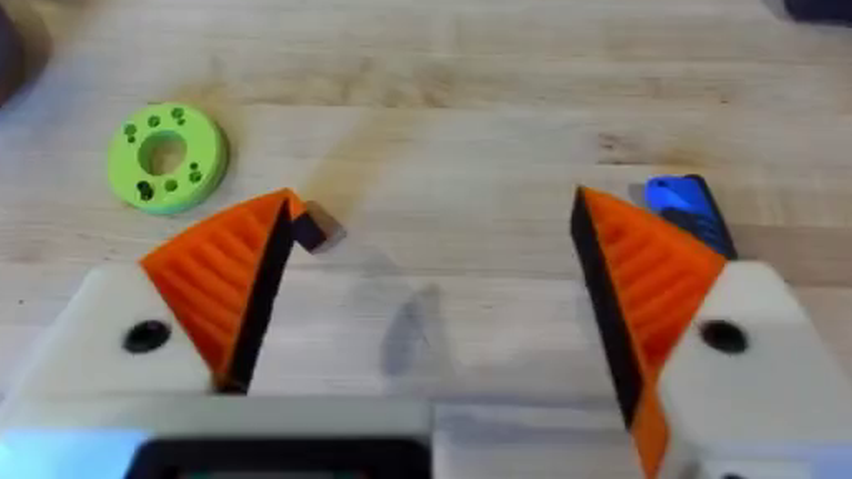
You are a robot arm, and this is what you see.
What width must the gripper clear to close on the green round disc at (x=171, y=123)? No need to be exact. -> 0.09 meters
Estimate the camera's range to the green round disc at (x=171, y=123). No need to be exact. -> 0.48 meters
